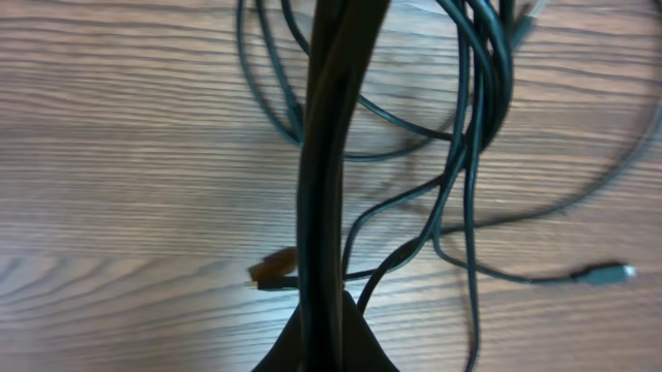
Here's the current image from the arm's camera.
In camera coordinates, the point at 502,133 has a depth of 21.0cm.
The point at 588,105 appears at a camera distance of 20.7cm.
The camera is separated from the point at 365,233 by 22.8cm.
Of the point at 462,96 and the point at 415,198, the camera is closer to the point at 462,96.
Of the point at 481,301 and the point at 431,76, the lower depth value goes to the point at 431,76.
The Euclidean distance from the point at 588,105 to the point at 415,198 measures 12.0cm.
